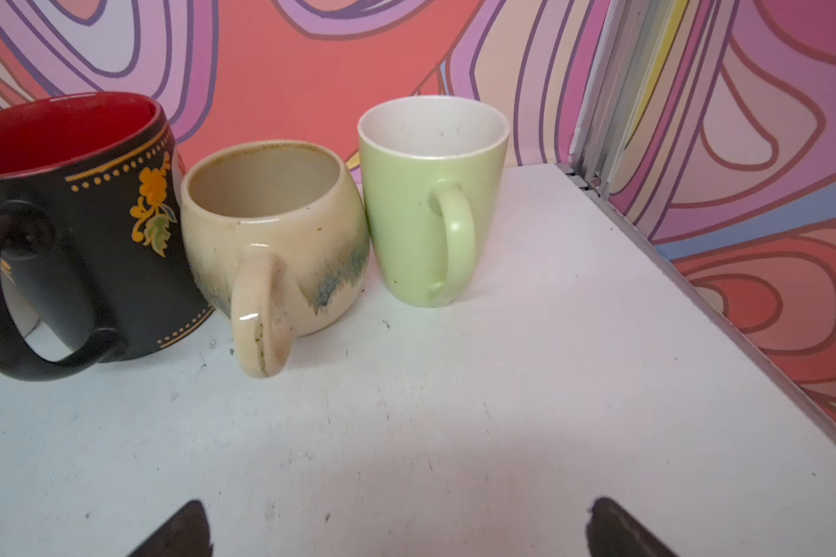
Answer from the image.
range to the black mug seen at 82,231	7.2 in.
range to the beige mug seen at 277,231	7.1 in.
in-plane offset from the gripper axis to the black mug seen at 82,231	Left 5.5 in, up 1.2 in.
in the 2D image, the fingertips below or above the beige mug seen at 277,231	Below.
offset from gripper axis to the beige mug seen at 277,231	Left 1.9 in, up 1.2 in.
